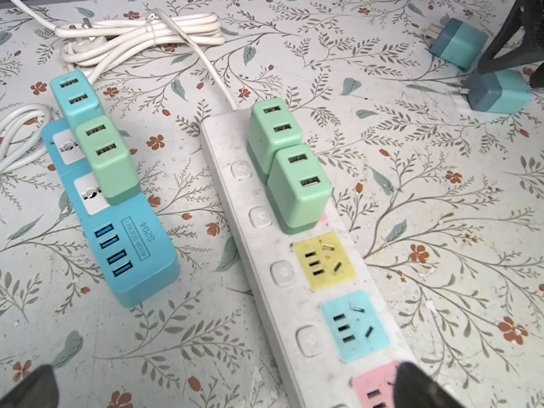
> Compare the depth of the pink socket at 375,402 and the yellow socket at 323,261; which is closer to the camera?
The pink socket sits closer.
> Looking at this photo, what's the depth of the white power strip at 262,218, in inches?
It's 9.8 in away.
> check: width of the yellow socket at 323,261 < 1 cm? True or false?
False.
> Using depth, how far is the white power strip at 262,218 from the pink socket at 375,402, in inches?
They're about 4.9 in apart.
